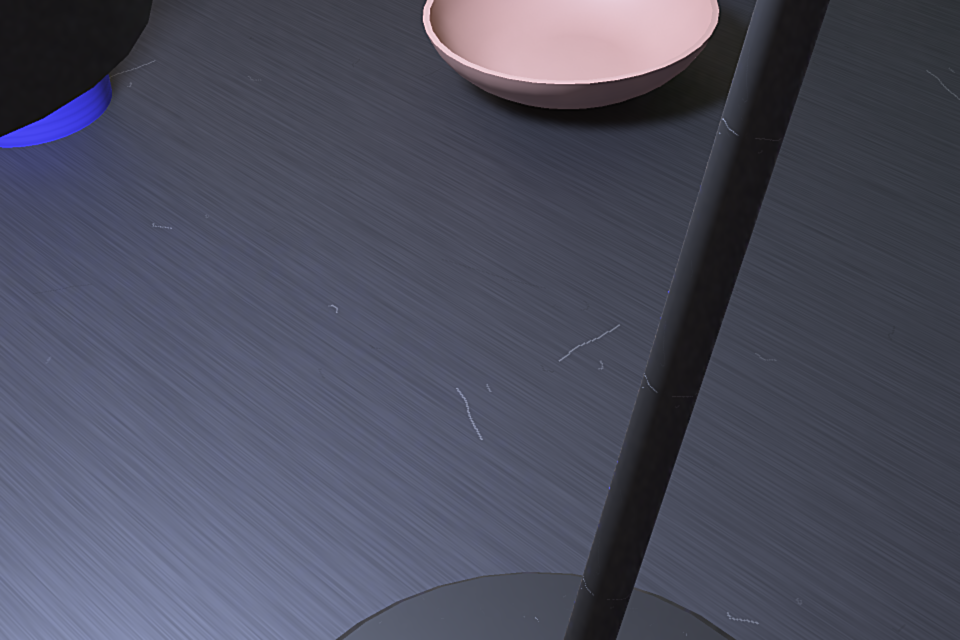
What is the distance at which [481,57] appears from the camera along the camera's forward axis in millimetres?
715

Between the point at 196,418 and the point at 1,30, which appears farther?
the point at 196,418

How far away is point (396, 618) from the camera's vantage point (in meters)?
0.44

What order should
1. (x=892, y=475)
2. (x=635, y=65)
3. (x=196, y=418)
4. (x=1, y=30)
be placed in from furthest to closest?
1. (x=635, y=65)
2. (x=196, y=418)
3. (x=892, y=475)
4. (x=1, y=30)

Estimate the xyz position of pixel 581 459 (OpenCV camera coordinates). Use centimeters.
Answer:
(3.5, 4.7, 51.1)

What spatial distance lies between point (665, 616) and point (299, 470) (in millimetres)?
144

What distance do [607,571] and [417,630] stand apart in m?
0.11

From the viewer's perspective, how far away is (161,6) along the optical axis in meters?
0.79

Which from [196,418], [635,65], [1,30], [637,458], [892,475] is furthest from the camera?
[635,65]

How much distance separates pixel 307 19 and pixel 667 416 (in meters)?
0.51

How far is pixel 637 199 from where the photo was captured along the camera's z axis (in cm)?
62.9

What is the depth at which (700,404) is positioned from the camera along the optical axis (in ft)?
1.74

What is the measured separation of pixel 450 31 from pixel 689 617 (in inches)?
14.38

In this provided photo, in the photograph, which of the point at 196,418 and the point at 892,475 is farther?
the point at 196,418

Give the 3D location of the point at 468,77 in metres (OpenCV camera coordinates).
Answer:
(-0.005, -0.108, 0.668)

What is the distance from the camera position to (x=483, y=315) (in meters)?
0.57

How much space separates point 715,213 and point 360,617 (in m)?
0.23

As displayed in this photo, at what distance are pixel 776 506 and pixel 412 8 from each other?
38.1 centimetres

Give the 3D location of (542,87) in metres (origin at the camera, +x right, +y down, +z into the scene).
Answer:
(0.027, -0.100, 0.646)

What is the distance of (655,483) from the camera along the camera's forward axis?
31.9 cm

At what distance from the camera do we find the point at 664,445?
0.31m

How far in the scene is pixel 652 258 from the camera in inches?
23.51

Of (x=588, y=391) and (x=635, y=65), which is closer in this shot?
(x=588, y=391)
